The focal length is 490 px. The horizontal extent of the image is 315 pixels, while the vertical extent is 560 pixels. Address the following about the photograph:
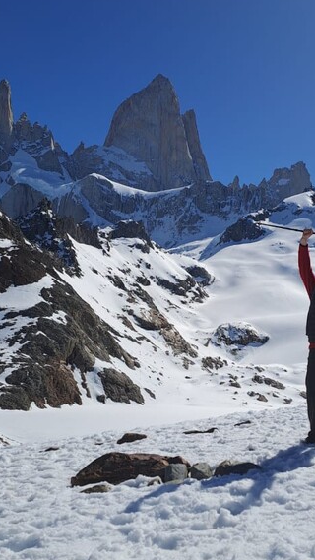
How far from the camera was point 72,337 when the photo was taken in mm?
47690

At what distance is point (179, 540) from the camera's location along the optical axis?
20.1 feet

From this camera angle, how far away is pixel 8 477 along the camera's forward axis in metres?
10.1

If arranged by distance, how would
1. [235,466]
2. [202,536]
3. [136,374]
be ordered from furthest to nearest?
1. [136,374]
2. [235,466]
3. [202,536]

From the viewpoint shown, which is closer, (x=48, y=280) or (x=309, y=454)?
(x=309, y=454)

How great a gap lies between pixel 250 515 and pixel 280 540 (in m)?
0.93

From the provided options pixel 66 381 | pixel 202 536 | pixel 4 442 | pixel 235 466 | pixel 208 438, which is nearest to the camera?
pixel 202 536

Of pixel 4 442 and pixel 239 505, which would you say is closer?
pixel 239 505

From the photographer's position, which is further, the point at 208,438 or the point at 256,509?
the point at 208,438

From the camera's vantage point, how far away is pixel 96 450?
41.2ft

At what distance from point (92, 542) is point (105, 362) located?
4867 cm

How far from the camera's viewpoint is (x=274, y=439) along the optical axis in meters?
10.9

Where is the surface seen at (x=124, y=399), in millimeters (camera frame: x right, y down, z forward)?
(-3395, 12402, 50141)

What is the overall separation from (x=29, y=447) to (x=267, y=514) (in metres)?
9.36

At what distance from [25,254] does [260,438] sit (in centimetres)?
5086

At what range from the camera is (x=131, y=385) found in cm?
5358

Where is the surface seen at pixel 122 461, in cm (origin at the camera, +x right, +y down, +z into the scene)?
(-69, 360, 956)

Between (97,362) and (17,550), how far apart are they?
46.2 meters

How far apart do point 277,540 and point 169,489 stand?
2654 millimetres

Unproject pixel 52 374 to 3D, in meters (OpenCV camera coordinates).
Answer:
(-8.92, 8.12, 41.56)

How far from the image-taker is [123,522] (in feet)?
22.9

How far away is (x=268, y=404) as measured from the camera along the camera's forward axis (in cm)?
6952

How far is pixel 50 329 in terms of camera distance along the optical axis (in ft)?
153
